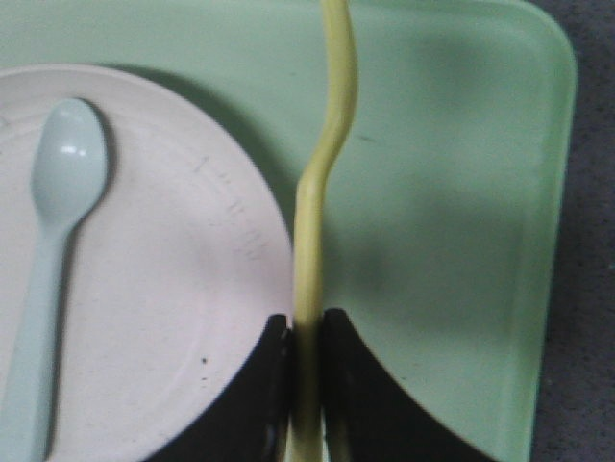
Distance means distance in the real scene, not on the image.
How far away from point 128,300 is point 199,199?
0.176 feet

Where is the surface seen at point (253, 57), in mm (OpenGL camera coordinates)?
(-23, 71, -209)

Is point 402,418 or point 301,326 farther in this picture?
point 301,326

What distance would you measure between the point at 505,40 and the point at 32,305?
0.23 meters

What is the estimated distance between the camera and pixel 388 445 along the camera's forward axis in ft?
0.21

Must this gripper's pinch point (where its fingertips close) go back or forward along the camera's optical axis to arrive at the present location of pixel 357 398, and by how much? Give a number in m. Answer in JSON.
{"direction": "back", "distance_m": 0.040}

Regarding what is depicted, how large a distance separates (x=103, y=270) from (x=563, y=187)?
20.4 cm

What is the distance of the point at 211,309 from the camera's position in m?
0.21

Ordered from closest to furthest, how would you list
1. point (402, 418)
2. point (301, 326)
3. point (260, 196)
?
point (402, 418), point (301, 326), point (260, 196)

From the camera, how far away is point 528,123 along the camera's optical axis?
8.20 inches

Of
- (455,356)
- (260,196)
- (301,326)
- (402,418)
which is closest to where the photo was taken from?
(402,418)

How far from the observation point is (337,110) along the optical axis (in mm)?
124

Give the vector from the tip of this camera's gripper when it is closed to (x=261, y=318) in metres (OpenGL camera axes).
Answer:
(-0.021, -0.009, -0.082)

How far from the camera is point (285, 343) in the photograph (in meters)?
0.10

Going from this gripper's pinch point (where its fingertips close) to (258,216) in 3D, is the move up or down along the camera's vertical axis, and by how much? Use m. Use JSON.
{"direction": "up", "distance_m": 0.033}

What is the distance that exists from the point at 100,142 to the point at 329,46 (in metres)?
0.11

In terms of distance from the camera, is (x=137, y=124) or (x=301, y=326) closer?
(x=301, y=326)

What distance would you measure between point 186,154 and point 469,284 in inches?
5.27

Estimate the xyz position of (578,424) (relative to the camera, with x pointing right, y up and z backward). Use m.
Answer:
(0.118, -0.089, -0.206)

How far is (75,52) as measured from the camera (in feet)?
0.69

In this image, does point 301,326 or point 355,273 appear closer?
point 301,326

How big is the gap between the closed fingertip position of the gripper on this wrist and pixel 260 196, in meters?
0.08

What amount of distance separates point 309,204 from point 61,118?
134 millimetres

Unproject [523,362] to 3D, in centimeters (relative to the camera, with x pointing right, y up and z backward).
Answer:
(9.2, -6.0, -20.1)

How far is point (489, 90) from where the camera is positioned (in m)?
0.21

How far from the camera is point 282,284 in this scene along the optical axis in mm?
187

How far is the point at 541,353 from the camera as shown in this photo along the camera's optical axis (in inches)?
7.85
